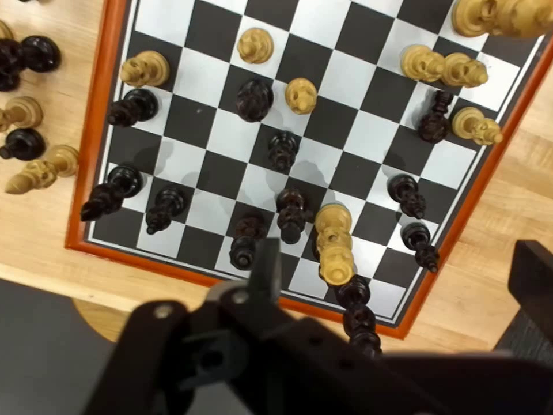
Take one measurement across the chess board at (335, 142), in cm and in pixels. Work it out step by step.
Real size: about 37.3 cm
Edges: (89, 102), (493, 169)
Apparent size = sqrt((493 - 89)^2 + (169 - 102)^2) = 410 px
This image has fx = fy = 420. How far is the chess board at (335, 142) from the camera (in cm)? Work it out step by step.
Distance from the camera = focal length * real size / apparent size = 420 * 37.3 / 410 = 38.2 cm
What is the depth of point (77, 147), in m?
0.393
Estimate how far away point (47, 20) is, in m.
0.352
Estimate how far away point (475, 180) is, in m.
0.408
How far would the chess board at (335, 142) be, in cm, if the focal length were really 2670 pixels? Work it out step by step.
Distance from the camera = focal length * real size / apparent size = 2670 * 37.3 / 410 = 242.9 cm
